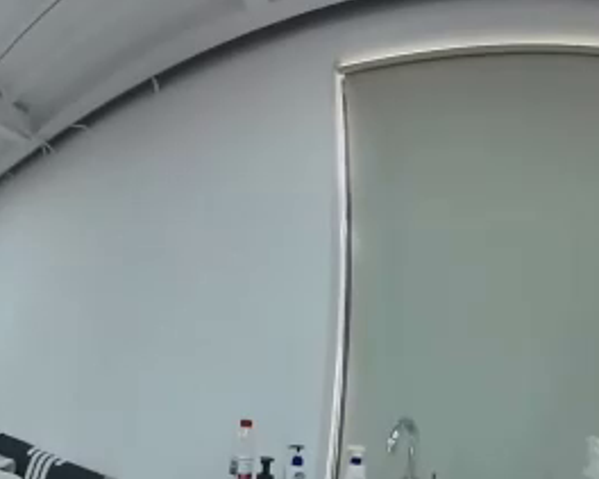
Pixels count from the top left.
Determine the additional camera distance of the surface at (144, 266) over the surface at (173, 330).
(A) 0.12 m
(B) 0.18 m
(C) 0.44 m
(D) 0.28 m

B

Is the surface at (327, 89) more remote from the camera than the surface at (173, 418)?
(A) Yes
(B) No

A

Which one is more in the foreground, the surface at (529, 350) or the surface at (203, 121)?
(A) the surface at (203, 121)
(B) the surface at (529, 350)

B

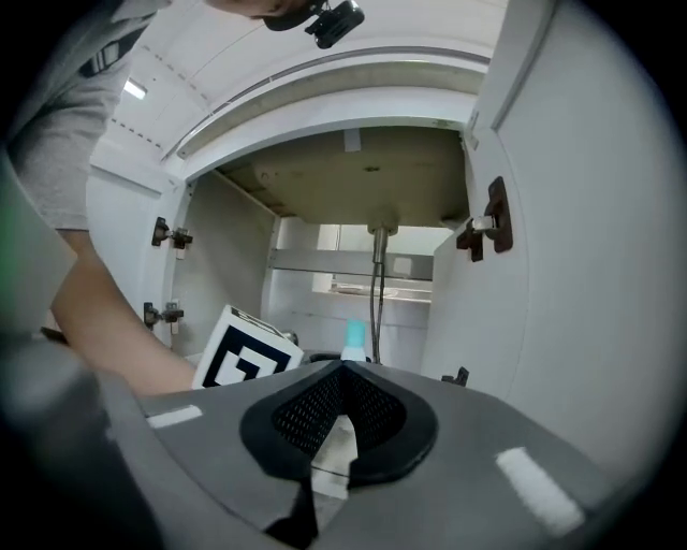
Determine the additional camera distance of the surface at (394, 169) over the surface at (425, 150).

0.05 m

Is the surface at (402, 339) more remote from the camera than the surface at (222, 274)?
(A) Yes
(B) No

A

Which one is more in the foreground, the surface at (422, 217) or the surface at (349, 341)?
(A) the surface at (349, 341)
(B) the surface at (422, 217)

A

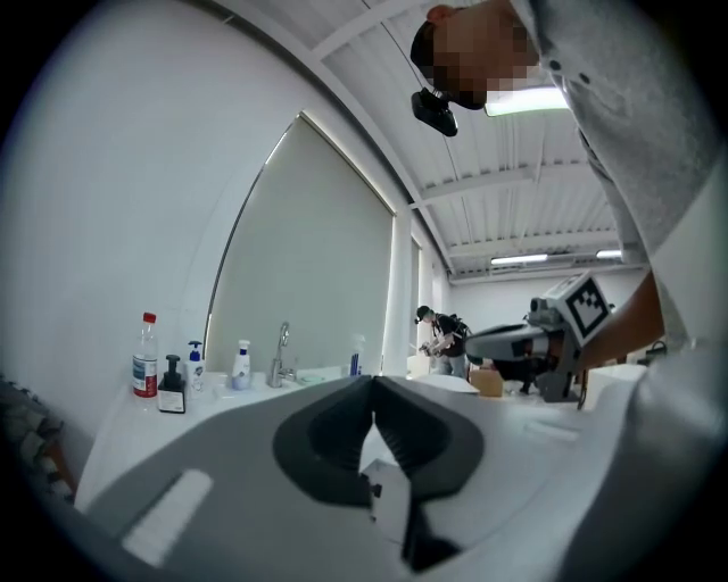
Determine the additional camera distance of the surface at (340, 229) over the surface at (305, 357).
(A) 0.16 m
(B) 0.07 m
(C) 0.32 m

C

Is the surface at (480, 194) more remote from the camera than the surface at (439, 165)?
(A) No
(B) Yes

B

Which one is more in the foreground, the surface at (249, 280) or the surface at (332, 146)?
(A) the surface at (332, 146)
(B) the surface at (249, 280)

B

